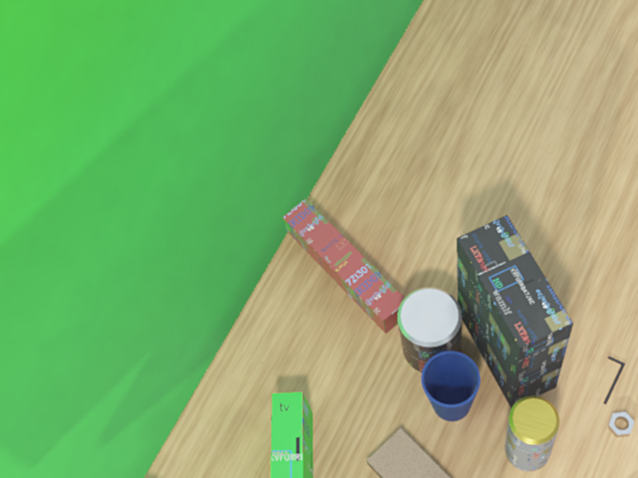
- the box at pixel (345,265) distance from lens (inches): 50.0
- farther target (point (201,252), the nut at pixel (626,419)): point (201,252)
- measured depth of the cup at pixel (451,384) (inches): 48.2
- point (325,196) depth from viewpoint (inches): 53.9
- depth to point (424,379) (inches): 45.0
- depth at point (547,375) (inches): 45.3
- point (66,177) distance from lens (inches): 48.7
